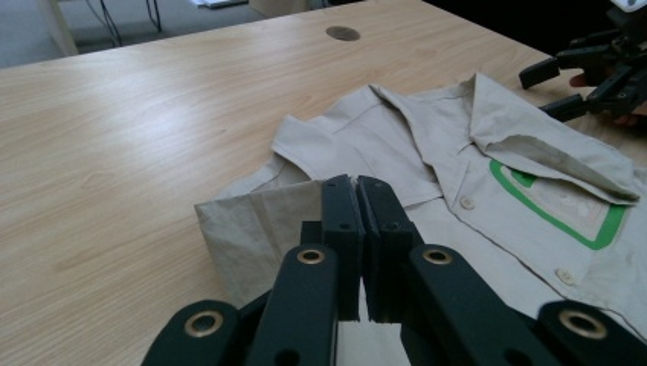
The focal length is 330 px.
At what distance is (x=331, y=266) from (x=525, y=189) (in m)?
0.259

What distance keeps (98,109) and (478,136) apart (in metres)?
0.334

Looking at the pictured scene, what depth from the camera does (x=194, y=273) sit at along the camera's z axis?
7.53 inches

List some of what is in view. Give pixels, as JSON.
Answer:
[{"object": "folded sleeve", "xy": [252, 221]}]

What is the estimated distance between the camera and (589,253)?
23.3cm

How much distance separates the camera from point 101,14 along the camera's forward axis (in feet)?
6.009

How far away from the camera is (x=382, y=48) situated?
0.442m

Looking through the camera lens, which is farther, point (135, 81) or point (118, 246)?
point (135, 81)

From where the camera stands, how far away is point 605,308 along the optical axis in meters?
0.197

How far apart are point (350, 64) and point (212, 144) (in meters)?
0.209

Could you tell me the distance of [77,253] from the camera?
7.50 inches

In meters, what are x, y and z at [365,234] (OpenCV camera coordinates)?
(0.011, 0.013, 0.085)

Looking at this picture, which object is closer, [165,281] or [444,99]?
[165,281]

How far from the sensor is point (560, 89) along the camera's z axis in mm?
423

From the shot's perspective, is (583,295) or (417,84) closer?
(583,295)

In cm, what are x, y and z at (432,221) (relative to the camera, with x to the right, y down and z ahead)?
(7.6, 2.7, 23.1)

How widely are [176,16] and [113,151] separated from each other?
2.093 meters

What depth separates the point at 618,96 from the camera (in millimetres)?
305
